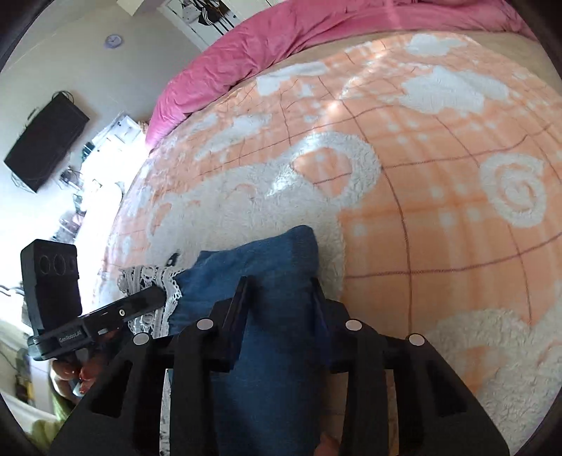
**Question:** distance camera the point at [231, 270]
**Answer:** The depth is 5.9 in.

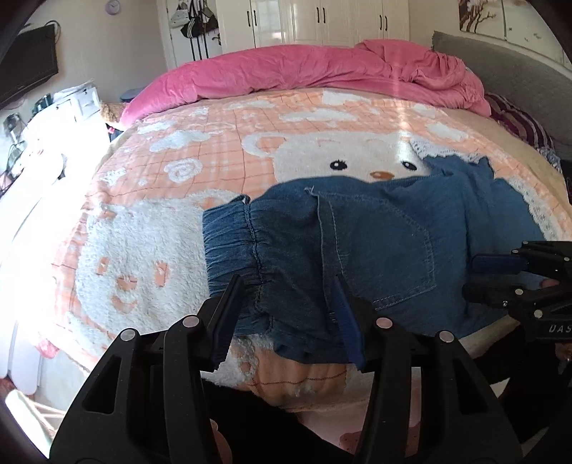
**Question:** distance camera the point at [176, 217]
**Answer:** The depth is 9.0 in.

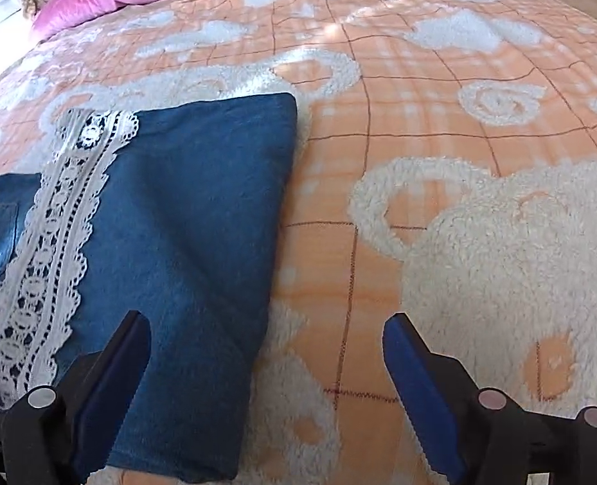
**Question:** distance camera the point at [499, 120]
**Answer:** The depth is 9.0 in.

